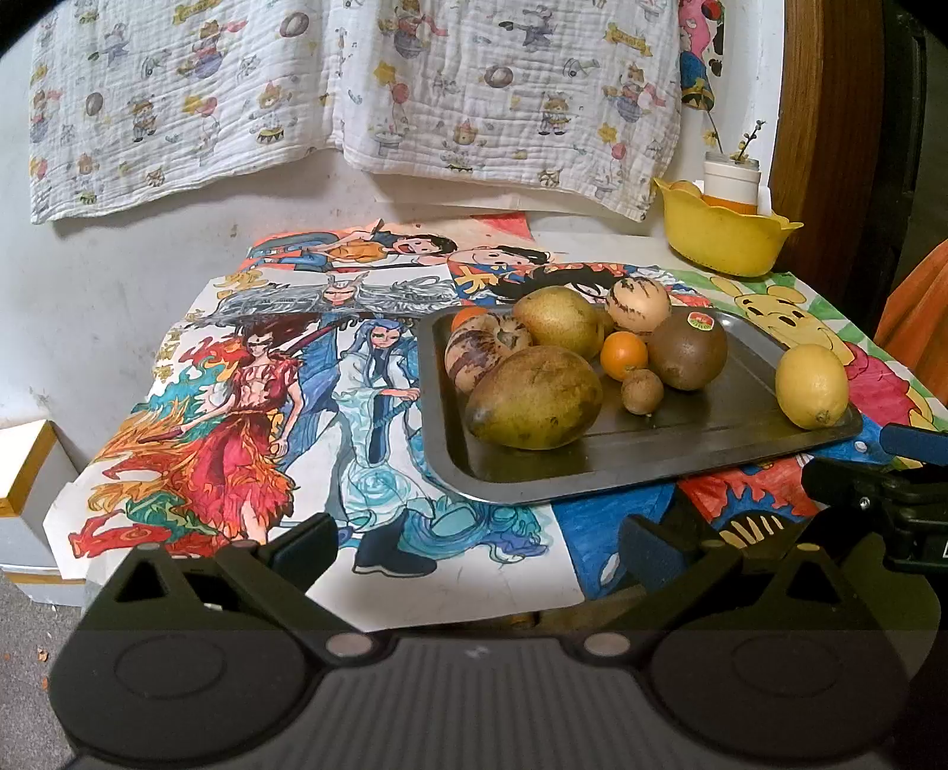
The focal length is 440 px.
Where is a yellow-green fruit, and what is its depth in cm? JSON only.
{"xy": [541, 397], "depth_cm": 19.8}
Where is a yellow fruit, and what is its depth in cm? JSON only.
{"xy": [811, 375], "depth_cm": 21.7}
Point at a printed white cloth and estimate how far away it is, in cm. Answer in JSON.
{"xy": [202, 89], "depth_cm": 35.7}
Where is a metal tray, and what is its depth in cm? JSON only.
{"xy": [726, 423], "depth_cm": 25.2}
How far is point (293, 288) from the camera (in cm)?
37.8
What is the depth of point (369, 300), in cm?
37.4
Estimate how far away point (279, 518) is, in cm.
18.8
